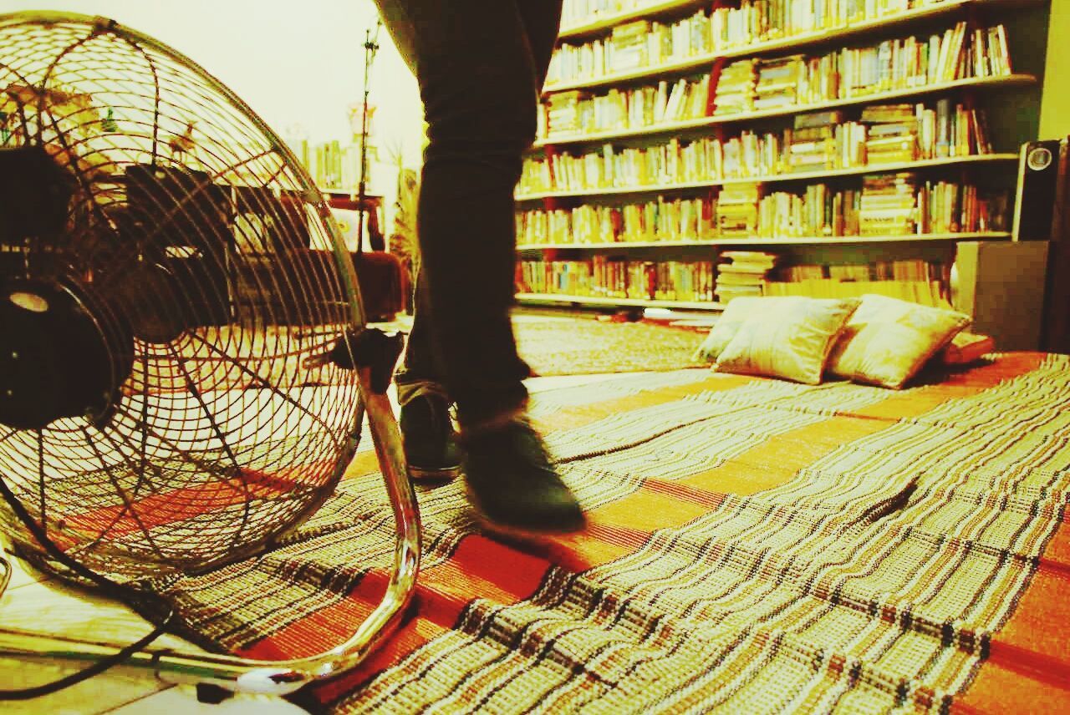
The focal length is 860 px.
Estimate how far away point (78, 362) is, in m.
1.089
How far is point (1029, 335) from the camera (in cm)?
309.9
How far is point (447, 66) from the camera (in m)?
1.354
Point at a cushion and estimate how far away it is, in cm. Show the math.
Position in the image: (891, 340)
Endpoints: (828, 363), (967, 316)
Apparent size = sqrt((967 - 828)**2 + (363 - 316)**2) = 147 px
Real size ~ 42.2 cm
Distance = focal length * real size / apparent size = 860 * 42.2 / 147 = 246.9 cm
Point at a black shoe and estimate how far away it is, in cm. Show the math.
Position in the image: (518, 483)
Endpoints: (473, 435), (564, 532)
Apparent size = sqrt((564 - 473)**2 + (532 - 435)**2) = 133 px
Real size ~ 21.3 cm
Distance = focal length * real size / apparent size = 860 * 21.3 / 133 = 137.7 cm
